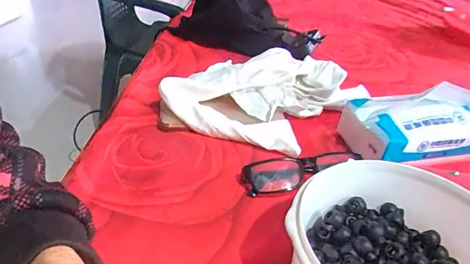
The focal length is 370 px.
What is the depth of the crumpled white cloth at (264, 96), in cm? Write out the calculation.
Opposite edges: (159, 84), (370, 96)
Actual size ≈ 28.6 cm
Size in pixels = √((370 - 159)² + (96 - 84)²) = 211 px
Distance = focal length · actual size / size in pixels = 370 · 28.6 / 211 = 50.2 cm
